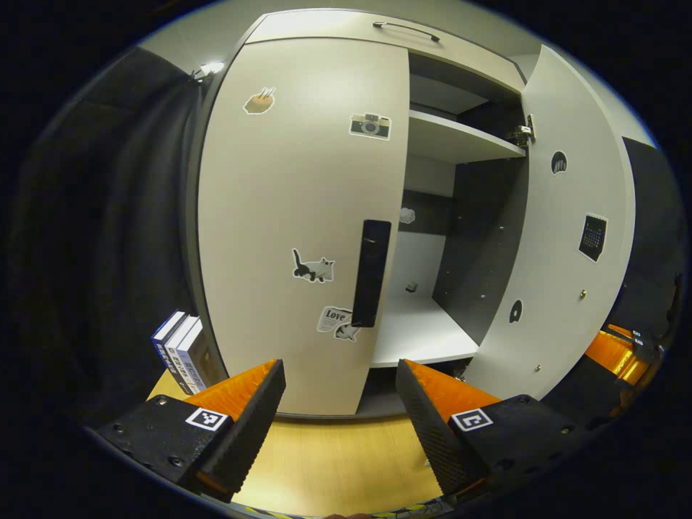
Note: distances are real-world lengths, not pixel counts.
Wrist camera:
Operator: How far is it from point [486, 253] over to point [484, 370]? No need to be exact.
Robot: 285 millimetres.
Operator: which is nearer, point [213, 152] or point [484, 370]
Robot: Point [213, 152].
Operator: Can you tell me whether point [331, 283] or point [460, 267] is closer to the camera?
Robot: Point [331, 283].
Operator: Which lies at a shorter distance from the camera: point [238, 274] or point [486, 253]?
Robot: Point [238, 274].
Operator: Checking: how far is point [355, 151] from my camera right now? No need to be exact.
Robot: 236 millimetres.
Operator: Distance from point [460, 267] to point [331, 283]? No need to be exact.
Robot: 385 millimetres.
